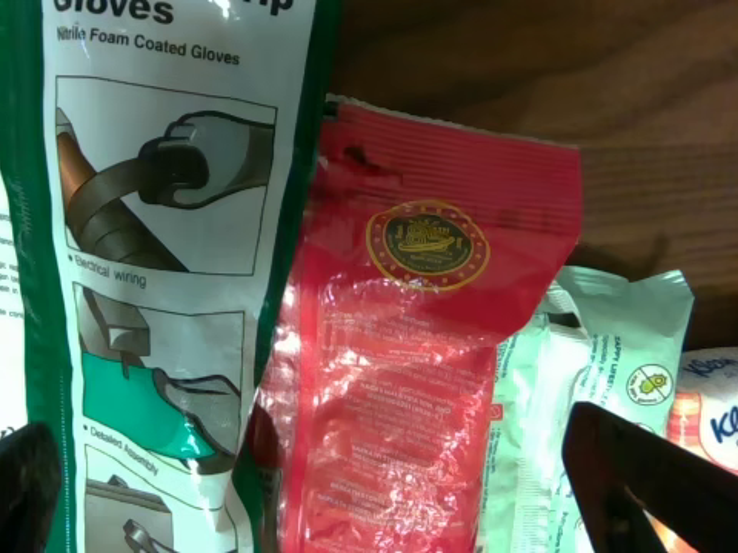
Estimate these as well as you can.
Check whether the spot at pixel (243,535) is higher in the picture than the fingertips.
no
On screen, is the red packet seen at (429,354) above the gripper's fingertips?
yes
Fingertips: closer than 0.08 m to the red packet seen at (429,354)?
yes
